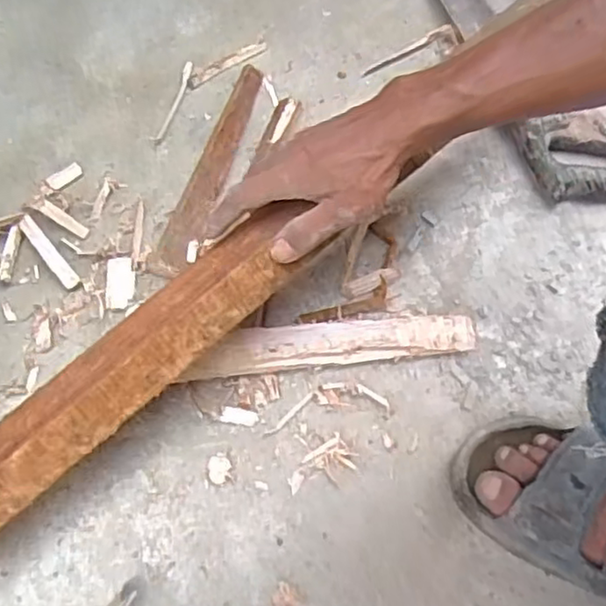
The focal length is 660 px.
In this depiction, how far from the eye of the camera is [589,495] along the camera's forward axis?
51.0 cm

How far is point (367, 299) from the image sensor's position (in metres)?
0.62

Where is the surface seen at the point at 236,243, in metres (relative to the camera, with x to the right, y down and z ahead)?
(-0.048, -0.043, 0.474)

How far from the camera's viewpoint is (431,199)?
2.277 ft

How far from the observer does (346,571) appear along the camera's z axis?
53.1 centimetres

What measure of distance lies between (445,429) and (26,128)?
0.50 m

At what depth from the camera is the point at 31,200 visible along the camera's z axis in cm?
63.0

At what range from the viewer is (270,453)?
56.4cm

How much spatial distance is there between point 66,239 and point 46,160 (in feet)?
0.30

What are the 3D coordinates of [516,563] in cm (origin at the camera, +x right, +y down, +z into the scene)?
(16.0, 19.5, 54.3)

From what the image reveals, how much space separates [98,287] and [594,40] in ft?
1.47

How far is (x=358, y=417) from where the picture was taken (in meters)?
0.58

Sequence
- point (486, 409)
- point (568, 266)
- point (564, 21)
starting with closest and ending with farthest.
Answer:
point (564, 21) < point (486, 409) < point (568, 266)

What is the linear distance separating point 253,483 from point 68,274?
0.25 metres

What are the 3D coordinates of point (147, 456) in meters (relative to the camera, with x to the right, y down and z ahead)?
(-0.129, 0.126, 0.557)

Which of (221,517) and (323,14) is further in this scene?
(323,14)

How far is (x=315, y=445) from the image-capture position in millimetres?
571

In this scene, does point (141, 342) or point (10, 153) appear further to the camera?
point (10, 153)

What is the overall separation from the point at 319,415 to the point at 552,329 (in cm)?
23.4

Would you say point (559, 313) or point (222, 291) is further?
point (559, 313)

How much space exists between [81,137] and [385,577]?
0.49 m

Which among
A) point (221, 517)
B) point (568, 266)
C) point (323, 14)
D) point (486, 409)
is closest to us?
point (221, 517)

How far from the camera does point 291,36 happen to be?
2.454 ft
